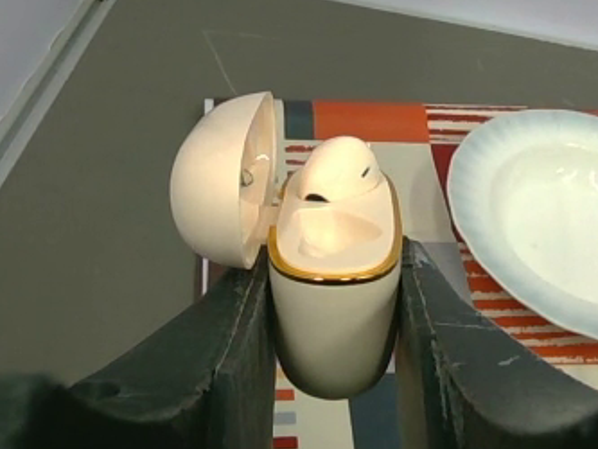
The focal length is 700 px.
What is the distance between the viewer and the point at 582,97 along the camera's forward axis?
2.030ft

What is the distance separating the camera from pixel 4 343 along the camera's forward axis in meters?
0.42

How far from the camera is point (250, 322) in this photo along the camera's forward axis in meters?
0.10

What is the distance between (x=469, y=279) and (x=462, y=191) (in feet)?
0.20

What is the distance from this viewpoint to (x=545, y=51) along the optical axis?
66.0cm

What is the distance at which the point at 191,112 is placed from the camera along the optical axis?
21.88 inches

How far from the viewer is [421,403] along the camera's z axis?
0.289ft

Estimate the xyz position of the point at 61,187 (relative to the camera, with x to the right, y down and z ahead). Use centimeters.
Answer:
(-16.4, -2.6, 49.5)

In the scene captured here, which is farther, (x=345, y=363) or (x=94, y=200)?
(x=94, y=200)

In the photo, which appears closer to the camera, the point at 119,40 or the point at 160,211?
the point at 160,211

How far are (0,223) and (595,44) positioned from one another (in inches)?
22.50

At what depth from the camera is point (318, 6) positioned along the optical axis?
2.193 ft

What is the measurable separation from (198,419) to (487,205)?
1.429 feet

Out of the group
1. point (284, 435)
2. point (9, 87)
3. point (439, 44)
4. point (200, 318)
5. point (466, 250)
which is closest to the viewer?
point (200, 318)

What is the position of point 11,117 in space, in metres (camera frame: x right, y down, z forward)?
(-0.230, -0.086, 0.566)

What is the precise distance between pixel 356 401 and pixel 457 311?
0.32m

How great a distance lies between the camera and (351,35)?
645 mm

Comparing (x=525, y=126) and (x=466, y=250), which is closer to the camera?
(x=466, y=250)

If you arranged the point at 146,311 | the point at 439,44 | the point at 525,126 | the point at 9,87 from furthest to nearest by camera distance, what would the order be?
the point at 439,44, the point at 9,87, the point at 525,126, the point at 146,311

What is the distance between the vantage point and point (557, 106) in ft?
1.99

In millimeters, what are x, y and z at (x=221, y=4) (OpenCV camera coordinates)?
(-73, -209, 655)

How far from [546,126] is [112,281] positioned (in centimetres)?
33.6

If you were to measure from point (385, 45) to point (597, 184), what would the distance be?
9.07 inches
